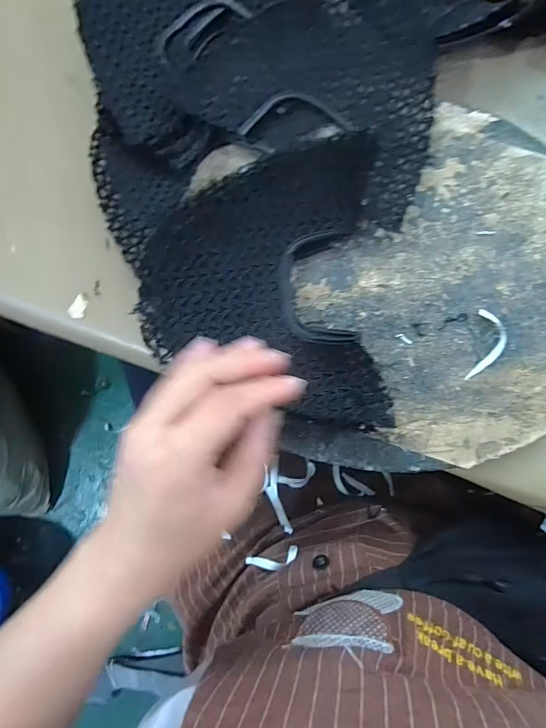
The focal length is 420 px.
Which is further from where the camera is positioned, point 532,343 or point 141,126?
point 141,126

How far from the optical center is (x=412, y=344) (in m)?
0.310

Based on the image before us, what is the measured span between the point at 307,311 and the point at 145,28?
26.2 cm

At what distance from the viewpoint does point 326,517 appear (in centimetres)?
41.0

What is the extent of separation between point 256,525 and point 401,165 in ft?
1.175

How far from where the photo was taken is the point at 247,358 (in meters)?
0.227

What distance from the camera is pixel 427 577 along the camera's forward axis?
0.316m

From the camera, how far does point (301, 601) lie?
0.323 metres

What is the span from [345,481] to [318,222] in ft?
0.942

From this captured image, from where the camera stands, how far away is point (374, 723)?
0.577ft

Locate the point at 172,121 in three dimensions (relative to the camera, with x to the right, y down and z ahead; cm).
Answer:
(-7.5, -18.1, 33.8)

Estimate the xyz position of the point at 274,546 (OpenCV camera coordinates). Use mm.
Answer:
(2, 181, 401)

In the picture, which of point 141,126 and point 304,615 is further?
point 141,126

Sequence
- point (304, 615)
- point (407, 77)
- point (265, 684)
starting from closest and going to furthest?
point (265, 684)
point (304, 615)
point (407, 77)

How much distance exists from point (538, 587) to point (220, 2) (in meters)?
0.547

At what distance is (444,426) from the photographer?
0.979 feet

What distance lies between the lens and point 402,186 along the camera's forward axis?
31.5 cm

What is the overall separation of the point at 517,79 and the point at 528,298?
179 mm

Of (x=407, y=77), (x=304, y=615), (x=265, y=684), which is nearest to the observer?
(x=265, y=684)

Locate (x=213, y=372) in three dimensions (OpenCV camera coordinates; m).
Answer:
(-0.030, 0.005, 0.216)

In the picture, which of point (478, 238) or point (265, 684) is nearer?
point (265, 684)

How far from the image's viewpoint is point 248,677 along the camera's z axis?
0.222 m

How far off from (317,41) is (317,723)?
43.7 centimetres
